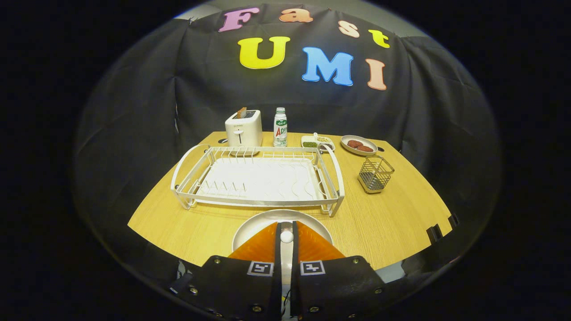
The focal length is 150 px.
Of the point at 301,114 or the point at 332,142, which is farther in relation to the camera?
the point at 301,114

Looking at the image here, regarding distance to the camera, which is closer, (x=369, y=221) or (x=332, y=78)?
(x=369, y=221)

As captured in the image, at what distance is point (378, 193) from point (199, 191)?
0.530 m

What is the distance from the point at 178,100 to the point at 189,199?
88.8 centimetres

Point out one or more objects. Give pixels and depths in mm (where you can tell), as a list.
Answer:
- dish rack (258,178): 434 mm
- plate (258,225): 279 mm
- spoon (287,236)

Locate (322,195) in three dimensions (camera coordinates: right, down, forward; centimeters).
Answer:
(8.8, 8.8, 37.1)

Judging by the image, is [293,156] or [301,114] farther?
[301,114]

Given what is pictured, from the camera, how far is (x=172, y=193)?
34.8 cm

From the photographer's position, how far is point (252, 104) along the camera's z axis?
0.807 meters

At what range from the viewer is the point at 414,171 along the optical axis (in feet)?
1.560

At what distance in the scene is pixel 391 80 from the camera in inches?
27.77

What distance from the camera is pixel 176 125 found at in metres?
0.759

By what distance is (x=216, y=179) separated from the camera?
1.393 ft

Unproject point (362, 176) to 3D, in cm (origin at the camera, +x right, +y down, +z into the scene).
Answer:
(22.9, 3.7, 41.2)

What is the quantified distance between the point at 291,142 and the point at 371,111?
2.239 feet

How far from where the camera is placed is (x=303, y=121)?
90.0cm

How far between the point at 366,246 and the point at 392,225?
100 millimetres

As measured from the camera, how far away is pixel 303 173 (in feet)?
1.505
